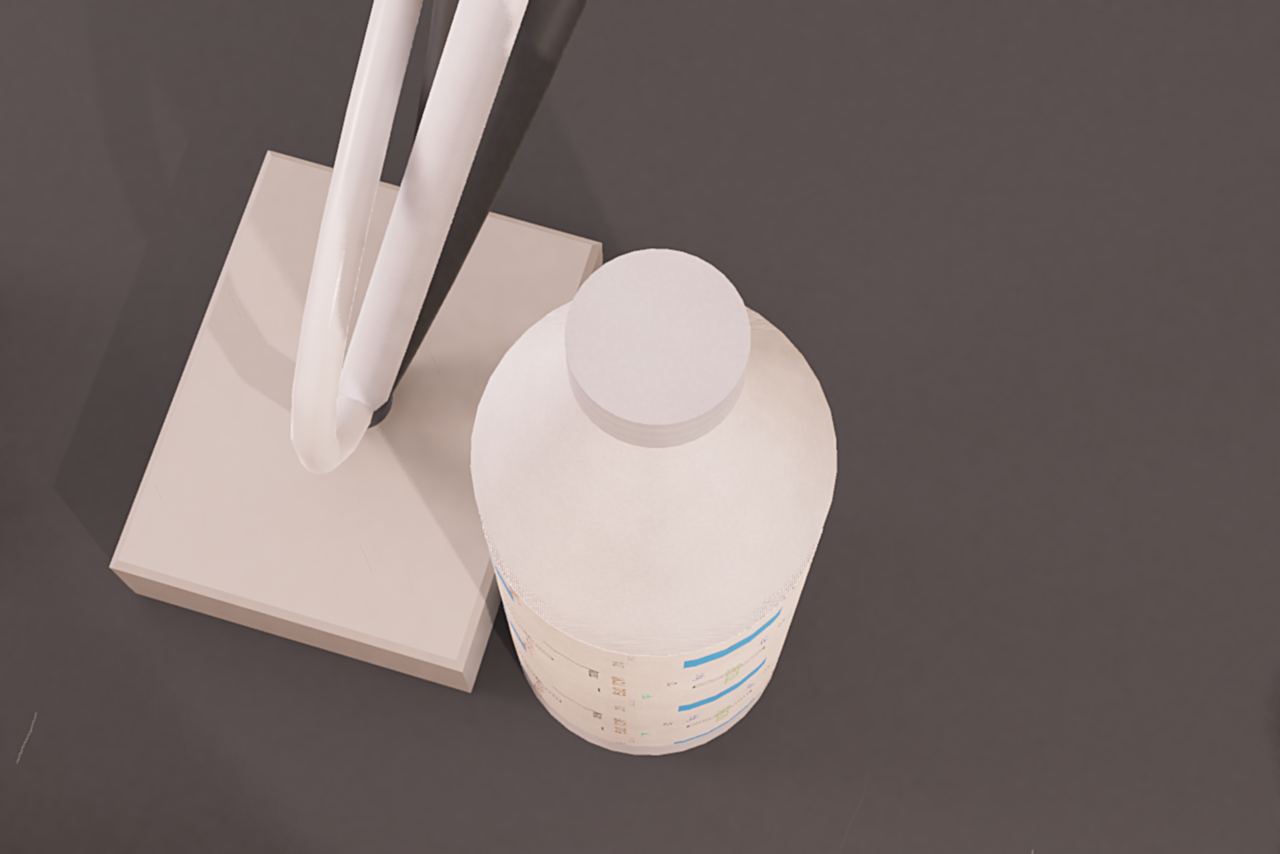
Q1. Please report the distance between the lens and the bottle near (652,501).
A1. The bottle near (652,501) sits about 0.368 m away.

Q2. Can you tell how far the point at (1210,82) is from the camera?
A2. Somewhere near 0.598 m.

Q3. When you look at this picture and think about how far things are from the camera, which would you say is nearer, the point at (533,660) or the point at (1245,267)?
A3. The closer one is the point at (533,660).

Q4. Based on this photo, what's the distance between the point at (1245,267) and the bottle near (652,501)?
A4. About 0.275 m, straight-line.

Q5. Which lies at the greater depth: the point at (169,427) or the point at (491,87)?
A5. It would be the point at (169,427).

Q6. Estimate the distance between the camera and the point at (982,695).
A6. 0.546 m from the camera.

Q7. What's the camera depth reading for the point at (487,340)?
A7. I'd estimate 0.539 m.

